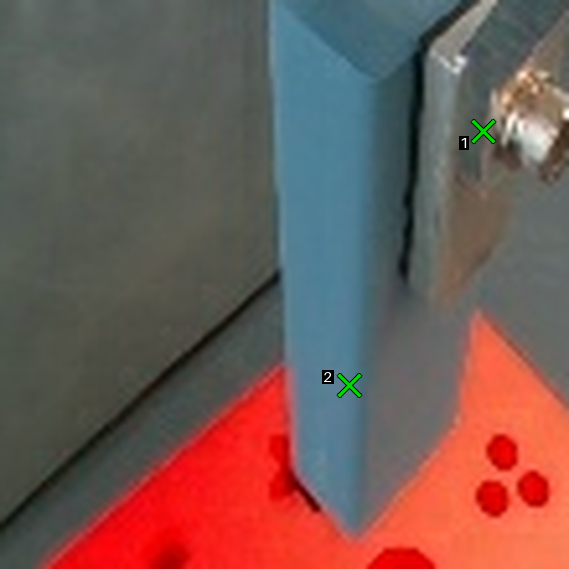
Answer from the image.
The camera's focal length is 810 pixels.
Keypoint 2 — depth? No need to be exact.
16 cm

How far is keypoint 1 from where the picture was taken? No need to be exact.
12 cm

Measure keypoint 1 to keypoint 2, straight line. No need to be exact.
6 cm

